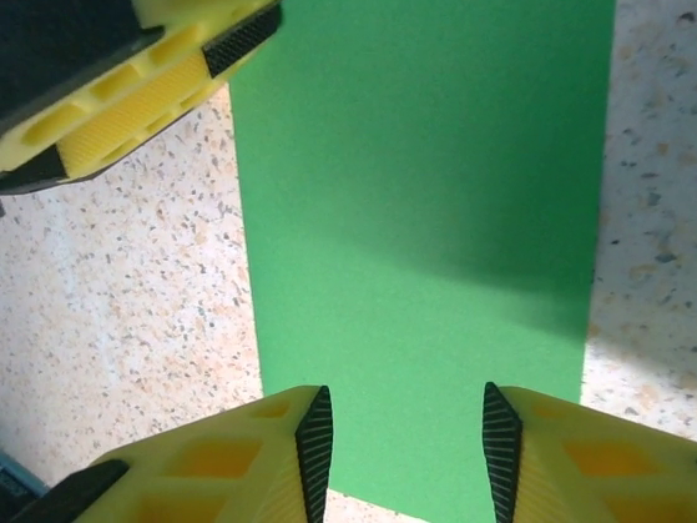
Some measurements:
<question>Forward gap along the tool axis between gripper tips and the green paper seen at (419, 111) (centimeters)?</question>
<answer>4.2 centimetres</answer>
<question>Up-down offset from the TCP line to the green paper seen at (419, 111), per the wrist camera (centimeters)?</question>
<answer>up 4.7 centimetres</answer>
